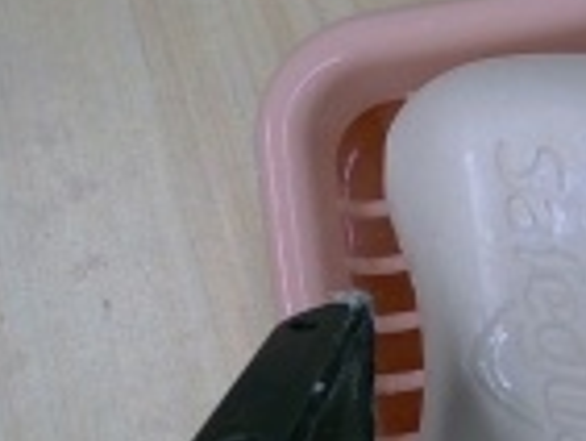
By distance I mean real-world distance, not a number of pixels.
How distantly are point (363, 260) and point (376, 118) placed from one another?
0.022m

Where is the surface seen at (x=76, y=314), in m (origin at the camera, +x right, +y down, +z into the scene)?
(-0.038, 0.017, 0.175)

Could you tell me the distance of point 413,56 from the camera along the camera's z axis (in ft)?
0.450

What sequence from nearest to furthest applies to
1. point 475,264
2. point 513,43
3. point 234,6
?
point 475,264, point 513,43, point 234,6

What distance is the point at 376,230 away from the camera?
0.136 metres

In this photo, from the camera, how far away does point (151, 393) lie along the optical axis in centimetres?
16.7

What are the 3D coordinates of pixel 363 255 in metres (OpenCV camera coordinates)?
(0.011, 0.005, 0.135)

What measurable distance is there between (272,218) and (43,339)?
0.061 m

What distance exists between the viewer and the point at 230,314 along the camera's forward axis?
0.168 metres

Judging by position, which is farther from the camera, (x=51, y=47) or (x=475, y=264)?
(x=51, y=47)

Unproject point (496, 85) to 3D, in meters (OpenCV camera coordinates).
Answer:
(0.027, -0.018, 0.120)

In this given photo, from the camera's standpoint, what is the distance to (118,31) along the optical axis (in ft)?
0.619

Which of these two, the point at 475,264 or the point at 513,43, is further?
the point at 513,43

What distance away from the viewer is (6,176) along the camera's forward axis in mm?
185

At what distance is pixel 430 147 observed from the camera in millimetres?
121

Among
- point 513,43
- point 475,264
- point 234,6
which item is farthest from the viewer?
point 234,6

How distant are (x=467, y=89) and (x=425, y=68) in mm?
17

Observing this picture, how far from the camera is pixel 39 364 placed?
6.83 inches

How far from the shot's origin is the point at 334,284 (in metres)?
0.133

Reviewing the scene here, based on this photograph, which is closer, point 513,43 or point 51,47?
point 513,43

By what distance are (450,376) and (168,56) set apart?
0.324ft

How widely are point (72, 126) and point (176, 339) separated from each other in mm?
46
